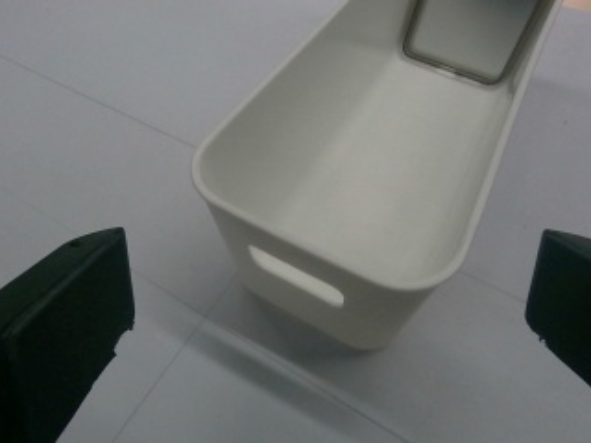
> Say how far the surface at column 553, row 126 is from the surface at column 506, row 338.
The estimated distance from the surface at column 506, row 338 to the surface at column 553, row 126 is 165 mm.
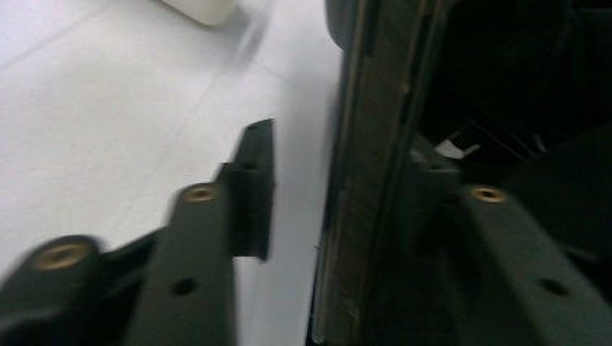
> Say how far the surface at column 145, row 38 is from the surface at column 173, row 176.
The estimated distance from the surface at column 173, row 176 to the surface at column 145, row 38 is 124 mm.
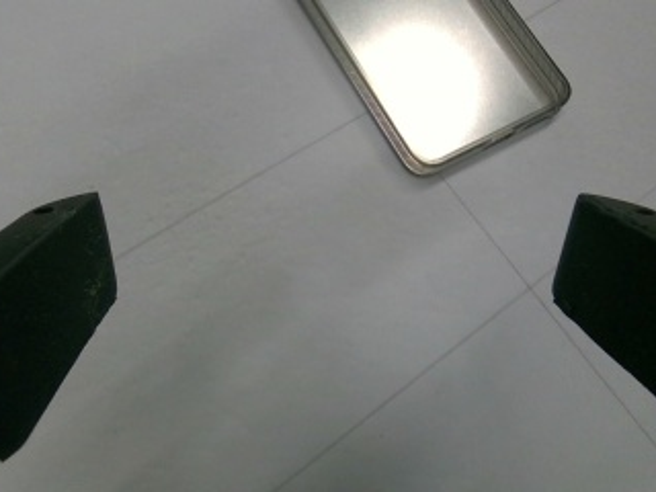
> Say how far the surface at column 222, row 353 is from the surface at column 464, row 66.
The estimated distance from the surface at column 464, row 66 to the surface at column 222, row 353 is 154 mm.
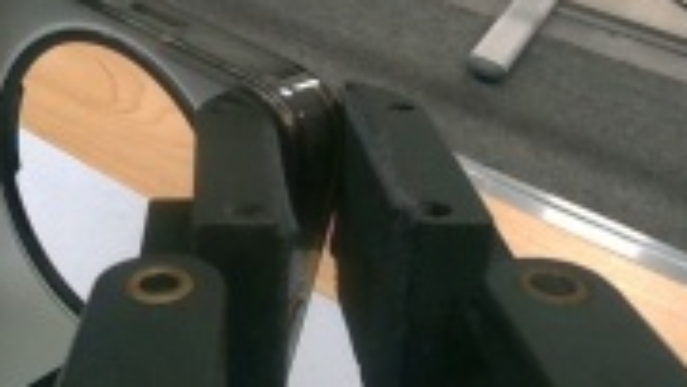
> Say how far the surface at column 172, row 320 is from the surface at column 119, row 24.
The estimated distance from the surface at column 119, row 24 to the surface at column 172, row 320 is 55 mm.
